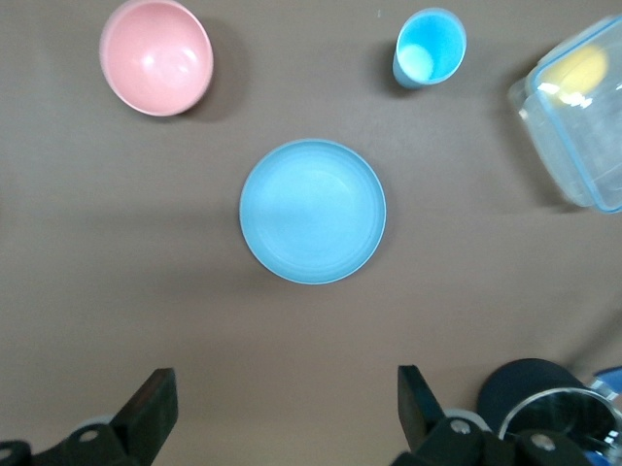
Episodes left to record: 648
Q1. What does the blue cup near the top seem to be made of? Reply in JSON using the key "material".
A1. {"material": "plastic"}

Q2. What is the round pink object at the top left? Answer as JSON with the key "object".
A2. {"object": "bowl"}

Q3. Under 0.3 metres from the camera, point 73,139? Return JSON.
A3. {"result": false}

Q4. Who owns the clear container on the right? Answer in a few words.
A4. Can't tell from the photo

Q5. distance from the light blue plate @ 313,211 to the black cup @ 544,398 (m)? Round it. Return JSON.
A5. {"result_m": 0.42}

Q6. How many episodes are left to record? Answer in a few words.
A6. 648 episodes

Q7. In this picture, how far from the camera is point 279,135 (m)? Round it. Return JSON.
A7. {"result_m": 0.52}

